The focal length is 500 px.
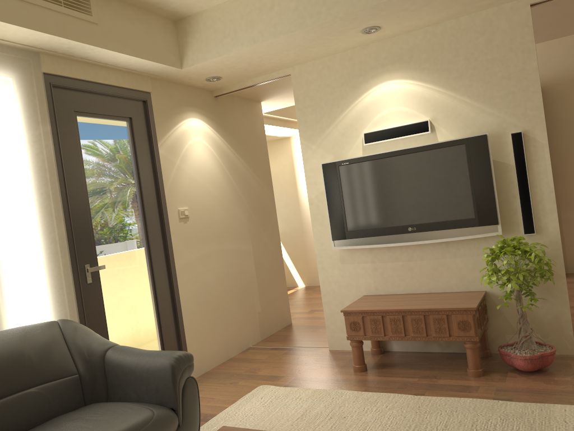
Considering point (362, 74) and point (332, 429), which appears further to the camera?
point (362, 74)

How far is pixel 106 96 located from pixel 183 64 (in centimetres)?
69

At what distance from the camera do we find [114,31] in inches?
139

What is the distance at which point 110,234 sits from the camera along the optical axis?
12.2 feet

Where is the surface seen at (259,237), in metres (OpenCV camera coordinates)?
(-0.30, 0.24, 5.42)

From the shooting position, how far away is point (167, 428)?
2.50m

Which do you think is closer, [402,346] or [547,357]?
[547,357]

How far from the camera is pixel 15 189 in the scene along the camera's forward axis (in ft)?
9.99

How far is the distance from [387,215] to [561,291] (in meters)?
1.37

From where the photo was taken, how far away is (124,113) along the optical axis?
395cm

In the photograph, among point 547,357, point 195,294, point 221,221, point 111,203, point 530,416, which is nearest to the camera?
point 530,416

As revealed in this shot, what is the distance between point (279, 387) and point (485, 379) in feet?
4.83

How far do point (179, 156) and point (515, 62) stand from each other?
2811 millimetres

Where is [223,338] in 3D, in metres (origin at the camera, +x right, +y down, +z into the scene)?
(-0.59, 1.16, 4.69)

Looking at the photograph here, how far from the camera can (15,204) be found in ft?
9.96

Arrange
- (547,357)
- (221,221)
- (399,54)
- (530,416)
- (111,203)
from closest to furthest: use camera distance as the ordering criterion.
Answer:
1. (530,416)
2. (547,357)
3. (111,203)
4. (399,54)
5. (221,221)

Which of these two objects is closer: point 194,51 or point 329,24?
point 329,24

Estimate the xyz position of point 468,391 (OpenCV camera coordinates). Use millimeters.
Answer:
(1180, 1144, 3224)

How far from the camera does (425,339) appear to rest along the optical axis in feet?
11.8

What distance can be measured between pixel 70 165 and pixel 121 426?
190 centimetres

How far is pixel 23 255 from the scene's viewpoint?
3.04 meters

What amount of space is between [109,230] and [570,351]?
3.51 m

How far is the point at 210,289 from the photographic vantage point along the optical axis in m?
4.60
